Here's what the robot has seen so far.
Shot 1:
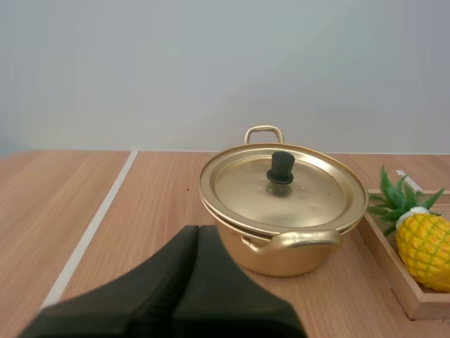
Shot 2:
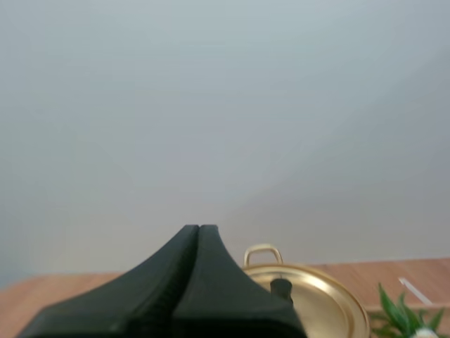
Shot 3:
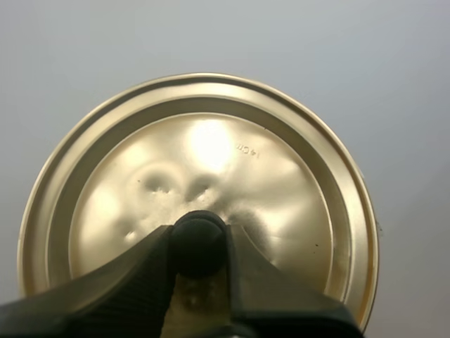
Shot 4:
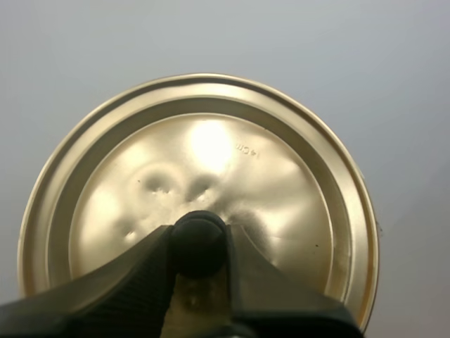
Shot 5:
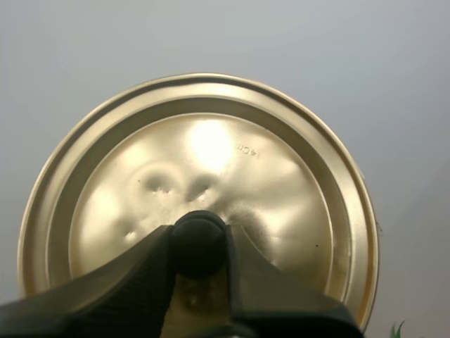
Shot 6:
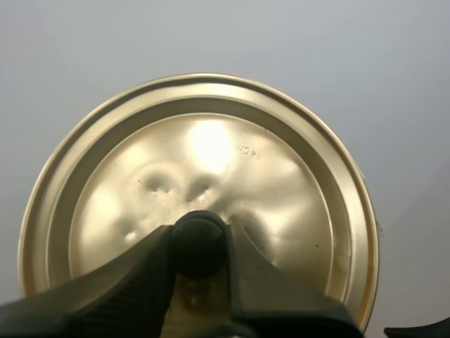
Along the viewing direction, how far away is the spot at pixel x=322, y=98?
383 mm
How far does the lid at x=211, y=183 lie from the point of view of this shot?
149 mm
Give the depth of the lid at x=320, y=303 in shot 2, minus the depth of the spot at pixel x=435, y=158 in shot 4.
-128 mm
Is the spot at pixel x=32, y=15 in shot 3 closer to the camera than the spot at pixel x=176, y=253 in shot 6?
no
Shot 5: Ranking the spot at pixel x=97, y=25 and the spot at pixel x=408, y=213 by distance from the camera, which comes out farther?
the spot at pixel x=408, y=213
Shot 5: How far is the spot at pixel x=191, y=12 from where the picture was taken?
358 mm
